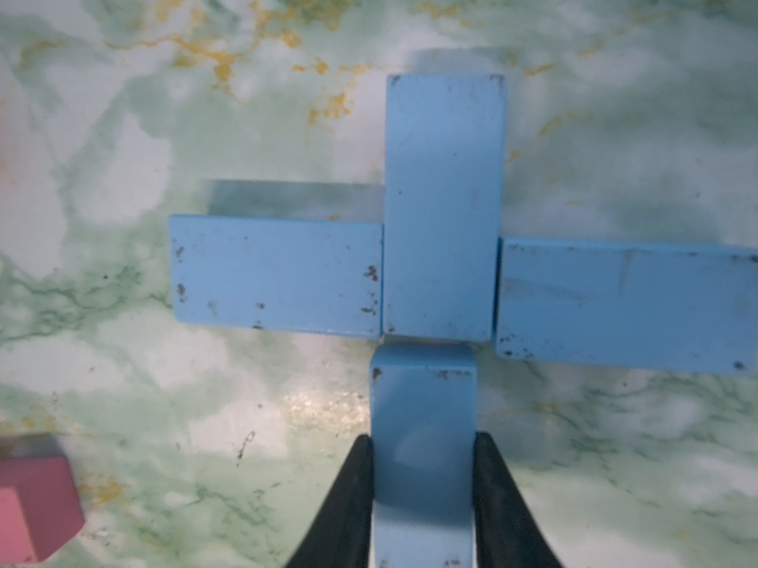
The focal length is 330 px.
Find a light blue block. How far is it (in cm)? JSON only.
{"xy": [423, 400], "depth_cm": 8.6}
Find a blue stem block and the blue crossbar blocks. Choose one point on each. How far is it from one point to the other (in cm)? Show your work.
Blue stem block: at (444, 205), depth ≈ 8.3 cm
Blue crossbar blocks: at (277, 275), depth ≈ 9.1 cm
Gap in the image plane ≈ 4.8 cm
Depth gap = 9.1 - 8.3 = 0.8 cm
Straight-line distance = √(gap in the image plane² + depth gap²) = √(4.8² + 0.8²) = 4.9 cm
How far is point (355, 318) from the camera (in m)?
0.090
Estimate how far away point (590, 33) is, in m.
0.088
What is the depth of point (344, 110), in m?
0.097
